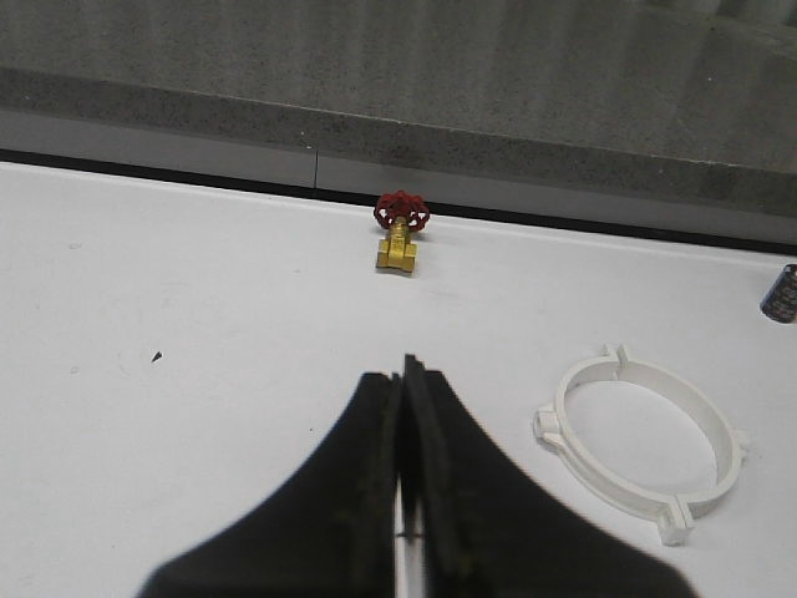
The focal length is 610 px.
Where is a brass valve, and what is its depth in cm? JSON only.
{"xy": [396, 252], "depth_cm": 53.0}
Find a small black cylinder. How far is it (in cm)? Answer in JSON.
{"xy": [778, 304], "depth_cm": 53.9}
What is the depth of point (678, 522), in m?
0.361
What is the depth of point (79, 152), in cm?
59.7
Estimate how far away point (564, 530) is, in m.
0.069
